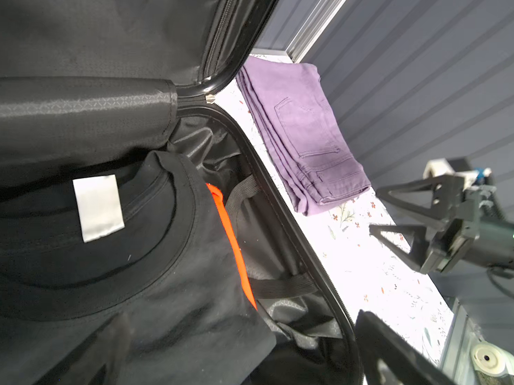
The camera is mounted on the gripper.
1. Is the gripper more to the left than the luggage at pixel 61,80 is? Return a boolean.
False
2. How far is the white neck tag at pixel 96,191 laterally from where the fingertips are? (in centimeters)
Left by 11.7 cm
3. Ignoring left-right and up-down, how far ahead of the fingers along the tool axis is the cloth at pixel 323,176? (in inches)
About 13.9 in
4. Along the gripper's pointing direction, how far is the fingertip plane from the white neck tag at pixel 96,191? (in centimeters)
About 11.2 cm
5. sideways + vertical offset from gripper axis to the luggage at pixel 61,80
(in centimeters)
Left by 14.0 cm / up by 7.9 cm
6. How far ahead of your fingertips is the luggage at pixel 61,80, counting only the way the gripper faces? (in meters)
About 0.143 m
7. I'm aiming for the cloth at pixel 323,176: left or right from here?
Right
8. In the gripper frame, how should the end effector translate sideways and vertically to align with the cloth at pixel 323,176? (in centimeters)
Right by 16.3 cm / down by 9.0 cm
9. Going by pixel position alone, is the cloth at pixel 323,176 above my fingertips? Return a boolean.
True
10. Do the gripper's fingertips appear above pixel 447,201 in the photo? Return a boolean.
False
